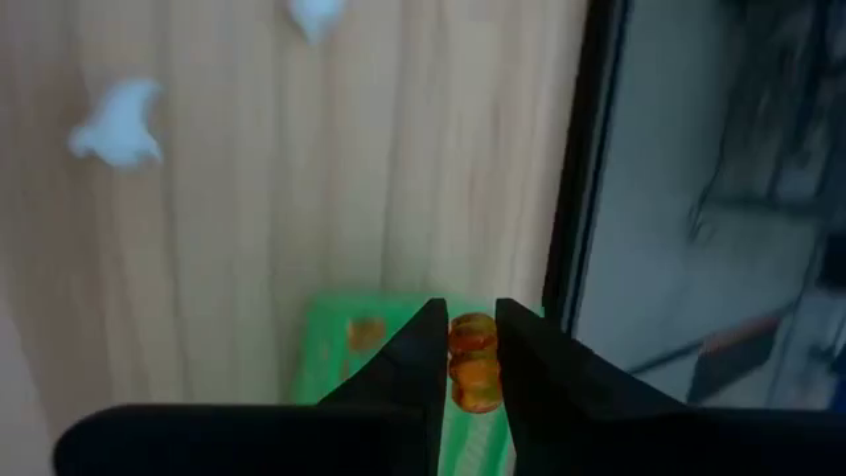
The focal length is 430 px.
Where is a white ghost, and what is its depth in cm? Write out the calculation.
Position in the image: (113, 136)
Opposite edges: (114, 86), (115, 166)
Size in pixels = √((115 − 114)² + (166 − 86)²) = 80 px
Actual size ≈ 2.7 cm
Distance = focal length × actual size / size in pixels = 430 × 2.7 / 80 = 14.5 cm
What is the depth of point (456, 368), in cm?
9.9
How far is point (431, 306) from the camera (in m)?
0.099
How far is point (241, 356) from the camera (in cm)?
19.4
